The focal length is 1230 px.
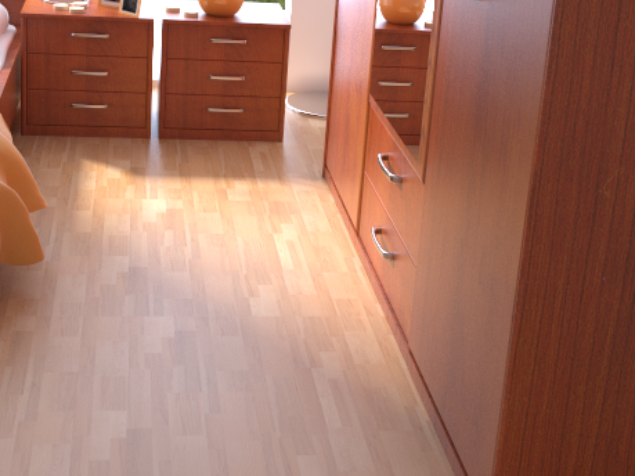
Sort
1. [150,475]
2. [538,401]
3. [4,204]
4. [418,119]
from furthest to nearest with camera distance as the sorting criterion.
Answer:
[4,204], [418,119], [150,475], [538,401]

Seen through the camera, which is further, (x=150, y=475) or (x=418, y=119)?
(x=418, y=119)

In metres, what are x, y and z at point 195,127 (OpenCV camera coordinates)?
(-0.43, -0.39, 4.29)

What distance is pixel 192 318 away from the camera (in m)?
2.97

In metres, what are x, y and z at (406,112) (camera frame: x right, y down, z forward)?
(0.21, -0.29, 2.83)

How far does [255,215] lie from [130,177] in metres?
0.48

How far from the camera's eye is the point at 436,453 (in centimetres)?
248

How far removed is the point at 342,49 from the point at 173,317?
3.75 feet

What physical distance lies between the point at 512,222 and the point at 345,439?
68 cm

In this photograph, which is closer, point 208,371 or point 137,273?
point 208,371

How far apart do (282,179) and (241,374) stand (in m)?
1.34

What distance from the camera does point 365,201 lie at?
132 inches

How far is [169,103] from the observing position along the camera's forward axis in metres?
4.24

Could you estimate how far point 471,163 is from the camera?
90.9 inches

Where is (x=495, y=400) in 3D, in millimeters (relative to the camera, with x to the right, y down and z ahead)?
(310, 281, 2149)

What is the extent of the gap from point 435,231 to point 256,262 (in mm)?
856

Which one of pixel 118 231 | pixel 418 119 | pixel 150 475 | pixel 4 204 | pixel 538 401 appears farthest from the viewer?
pixel 118 231

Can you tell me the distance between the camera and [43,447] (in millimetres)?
2409

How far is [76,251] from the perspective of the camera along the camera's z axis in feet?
10.9

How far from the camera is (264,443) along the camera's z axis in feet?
8.12

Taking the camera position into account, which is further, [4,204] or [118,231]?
[118,231]

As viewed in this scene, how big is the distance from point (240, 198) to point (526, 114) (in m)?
1.88

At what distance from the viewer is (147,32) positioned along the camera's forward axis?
4140mm
